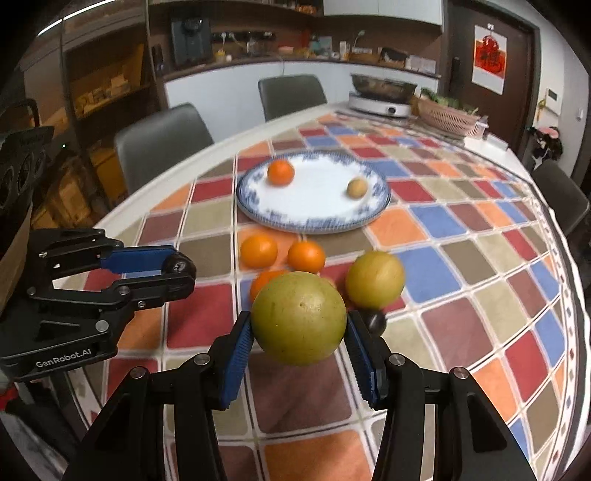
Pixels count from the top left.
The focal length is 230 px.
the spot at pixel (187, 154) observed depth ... 75.3 cm
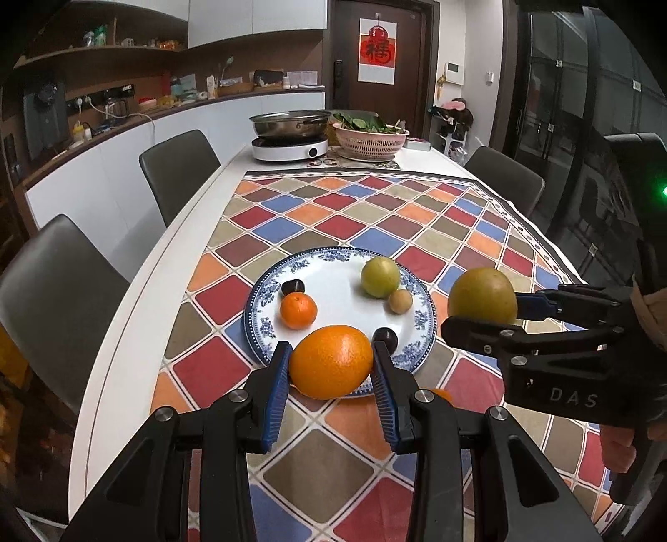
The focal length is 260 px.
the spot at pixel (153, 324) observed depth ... 27.6 cm
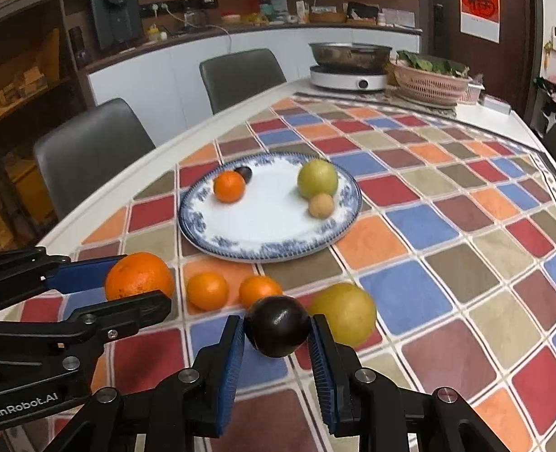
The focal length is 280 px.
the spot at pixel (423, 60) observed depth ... 72.1 cm
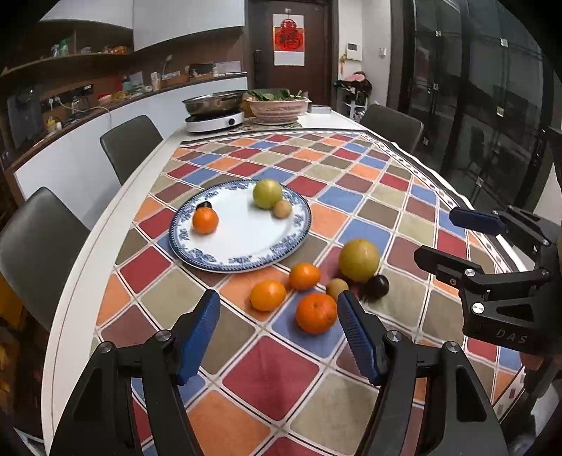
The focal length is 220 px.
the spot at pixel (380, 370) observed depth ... 6.0 cm
